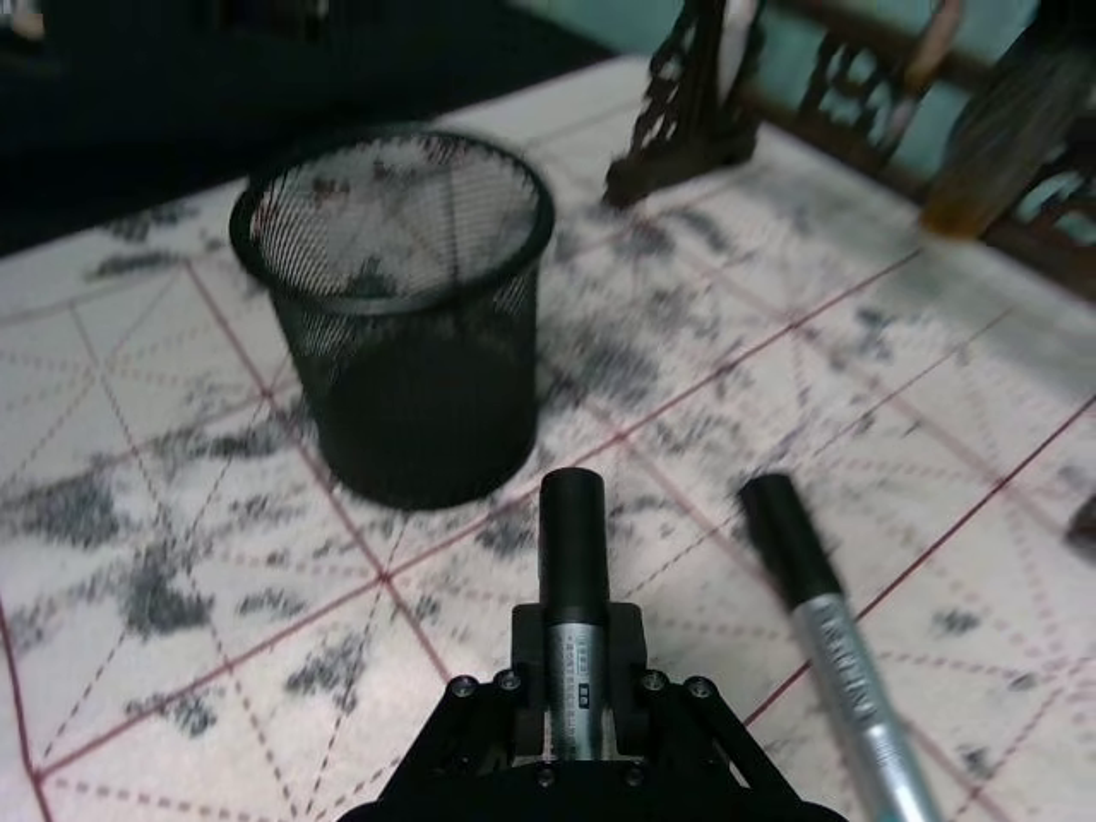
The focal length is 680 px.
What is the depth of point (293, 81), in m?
0.441
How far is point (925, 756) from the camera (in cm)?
18.9
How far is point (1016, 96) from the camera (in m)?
0.205
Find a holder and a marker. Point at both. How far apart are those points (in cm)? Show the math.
Holder: pixel (401, 307), depth ≈ 16.2 cm
Marker: pixel (572, 547), depth ≈ 16.7 cm
Difference across the image ≈ 7.2 cm
Depth difference = 16.7 − 16.2 = 0.5 cm
Straight-line distance = √(difference across the image² + depth difference²) = √(7.2² + 0.5²) = 7.2 cm
